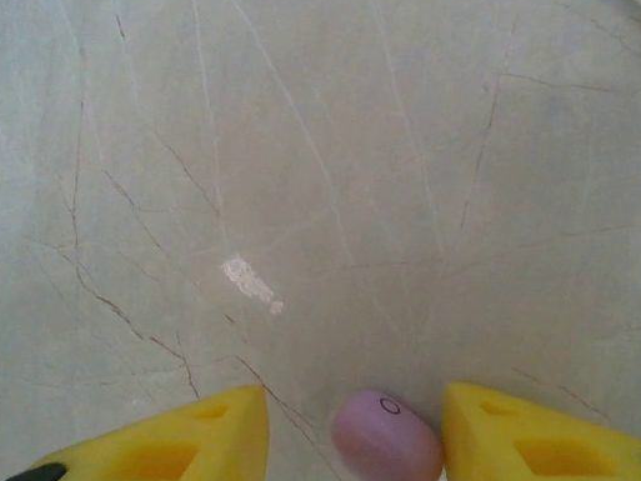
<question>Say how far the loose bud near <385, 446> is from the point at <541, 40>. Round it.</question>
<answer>Roughly 8 centimeters in a straight line.</answer>
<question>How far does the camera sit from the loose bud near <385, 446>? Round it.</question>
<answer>Around 9 centimeters.</answer>
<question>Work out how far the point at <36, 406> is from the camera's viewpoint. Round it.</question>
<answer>It's roughly 14 centimeters from the lens.</answer>
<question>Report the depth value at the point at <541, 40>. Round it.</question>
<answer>Depth: 8 centimeters.</answer>
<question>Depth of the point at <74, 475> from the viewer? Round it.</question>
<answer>Somewhere near 6 centimeters.</answer>
